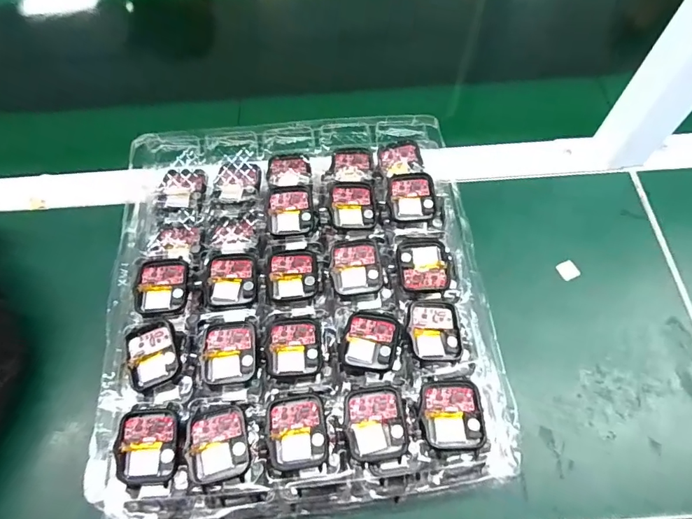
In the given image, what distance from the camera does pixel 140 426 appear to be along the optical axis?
28.3 centimetres

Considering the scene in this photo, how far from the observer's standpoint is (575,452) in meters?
0.337

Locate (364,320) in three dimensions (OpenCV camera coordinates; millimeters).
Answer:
(14, 44, 321)

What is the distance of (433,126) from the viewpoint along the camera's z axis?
1.298 ft

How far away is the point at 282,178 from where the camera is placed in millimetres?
389

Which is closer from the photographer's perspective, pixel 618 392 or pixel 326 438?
pixel 326 438

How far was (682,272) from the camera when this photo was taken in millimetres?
401

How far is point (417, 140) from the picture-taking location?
397 millimetres

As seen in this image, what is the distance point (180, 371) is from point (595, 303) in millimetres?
340

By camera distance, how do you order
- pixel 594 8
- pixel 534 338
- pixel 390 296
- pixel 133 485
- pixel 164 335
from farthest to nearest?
1. pixel 594 8
2. pixel 534 338
3. pixel 390 296
4. pixel 164 335
5. pixel 133 485

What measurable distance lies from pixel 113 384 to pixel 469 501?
265 mm

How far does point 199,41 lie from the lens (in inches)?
42.79

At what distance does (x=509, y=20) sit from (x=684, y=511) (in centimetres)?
65.0

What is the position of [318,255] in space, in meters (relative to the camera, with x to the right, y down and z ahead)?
(-0.022, -0.003, 0.351)

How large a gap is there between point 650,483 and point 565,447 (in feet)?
0.195

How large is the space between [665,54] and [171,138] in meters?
0.410

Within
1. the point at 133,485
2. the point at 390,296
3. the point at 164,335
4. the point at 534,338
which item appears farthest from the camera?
the point at 534,338

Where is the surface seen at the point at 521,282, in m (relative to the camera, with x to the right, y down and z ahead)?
(0.156, 0.021, 0.396)

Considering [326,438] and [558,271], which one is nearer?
[326,438]

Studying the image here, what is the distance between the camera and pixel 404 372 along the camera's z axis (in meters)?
0.310

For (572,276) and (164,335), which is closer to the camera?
(164,335)

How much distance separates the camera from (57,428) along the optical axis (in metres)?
0.381

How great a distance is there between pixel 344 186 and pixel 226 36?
0.960 m
